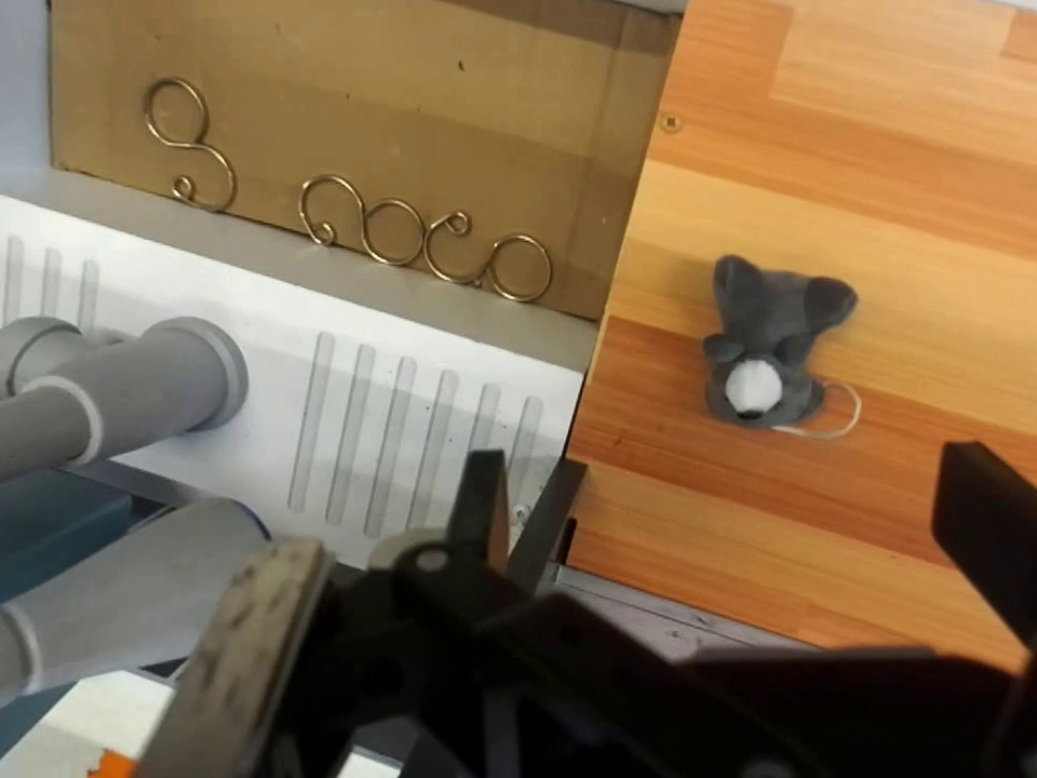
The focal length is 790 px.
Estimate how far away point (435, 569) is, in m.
0.111
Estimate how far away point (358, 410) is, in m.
0.342
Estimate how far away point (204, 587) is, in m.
0.323
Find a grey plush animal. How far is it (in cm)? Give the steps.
Location: (772, 335)
Opposite edges: (752, 428), (788, 271)
Size in pixels = √((788 - 752)² + (428 - 271)²) = 161 px
Real size ≈ 5.8 cm
Distance from the camera = focal length · real size / size in pixels = 790 · 5.8 / 161 = 28.5 cm
